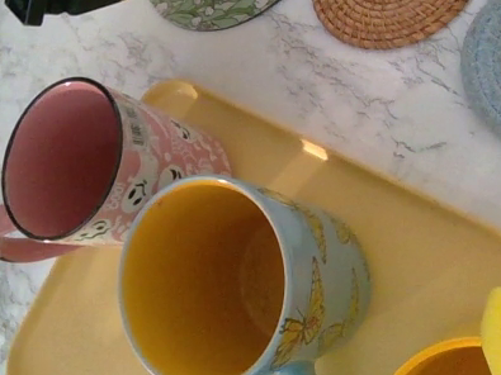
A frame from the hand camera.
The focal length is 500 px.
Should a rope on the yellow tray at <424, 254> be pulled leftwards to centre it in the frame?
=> yes
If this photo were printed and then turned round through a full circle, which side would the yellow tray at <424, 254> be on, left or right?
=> right
